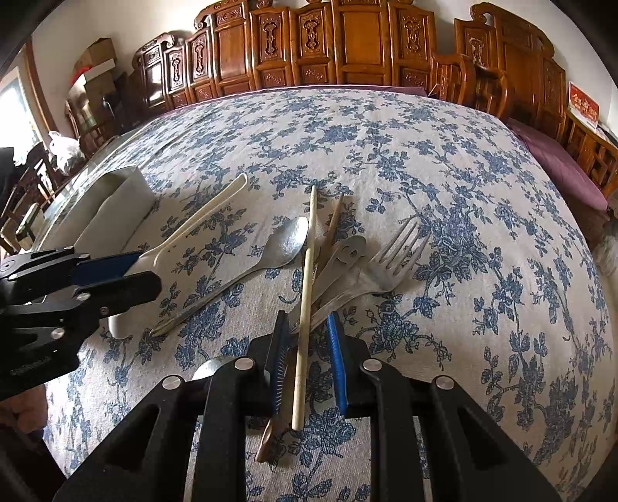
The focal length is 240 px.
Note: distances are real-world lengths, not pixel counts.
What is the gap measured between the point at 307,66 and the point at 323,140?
39.65 inches

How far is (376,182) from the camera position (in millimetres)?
215

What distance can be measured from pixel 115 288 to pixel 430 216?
0.229m

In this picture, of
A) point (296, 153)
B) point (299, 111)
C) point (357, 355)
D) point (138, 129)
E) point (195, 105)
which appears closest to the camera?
point (357, 355)

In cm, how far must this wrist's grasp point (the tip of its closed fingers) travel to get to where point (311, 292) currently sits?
2.3

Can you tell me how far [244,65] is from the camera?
939 mm

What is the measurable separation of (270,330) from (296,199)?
0.398 feet

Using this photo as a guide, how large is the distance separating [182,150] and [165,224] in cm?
20.7

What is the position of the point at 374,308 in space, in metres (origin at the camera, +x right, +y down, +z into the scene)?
(0.041, 0.030, 0.141)

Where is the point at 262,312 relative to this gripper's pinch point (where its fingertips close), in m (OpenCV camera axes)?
(-0.030, -0.003, 0.019)

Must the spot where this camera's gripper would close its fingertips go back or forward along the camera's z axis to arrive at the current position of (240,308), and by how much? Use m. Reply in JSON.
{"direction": "forward", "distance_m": 0.023}

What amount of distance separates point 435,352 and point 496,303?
0.064 m

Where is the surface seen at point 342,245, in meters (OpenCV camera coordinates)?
(0.025, -0.011, 0.173)

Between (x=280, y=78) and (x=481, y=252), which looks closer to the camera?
(x=481, y=252)

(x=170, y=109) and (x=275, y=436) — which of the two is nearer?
(x=275, y=436)

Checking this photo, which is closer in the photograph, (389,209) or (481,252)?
(481,252)

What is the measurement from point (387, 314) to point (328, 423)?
0.239 ft

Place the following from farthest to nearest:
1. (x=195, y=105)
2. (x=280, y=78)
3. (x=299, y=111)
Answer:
(x=195, y=105), (x=280, y=78), (x=299, y=111)

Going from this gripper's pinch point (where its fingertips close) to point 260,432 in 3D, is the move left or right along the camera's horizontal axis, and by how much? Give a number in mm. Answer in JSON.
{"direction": "left", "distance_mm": 27}

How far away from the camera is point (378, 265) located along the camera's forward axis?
0.522 feet

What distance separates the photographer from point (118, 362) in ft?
0.428

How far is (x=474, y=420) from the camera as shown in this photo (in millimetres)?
45

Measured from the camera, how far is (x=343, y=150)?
10.22 inches

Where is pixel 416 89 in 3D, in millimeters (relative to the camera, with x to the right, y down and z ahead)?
(477, -751, 764)

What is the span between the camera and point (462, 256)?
15.5 centimetres

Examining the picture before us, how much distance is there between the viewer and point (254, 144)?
0.297m

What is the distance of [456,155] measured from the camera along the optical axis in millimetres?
240
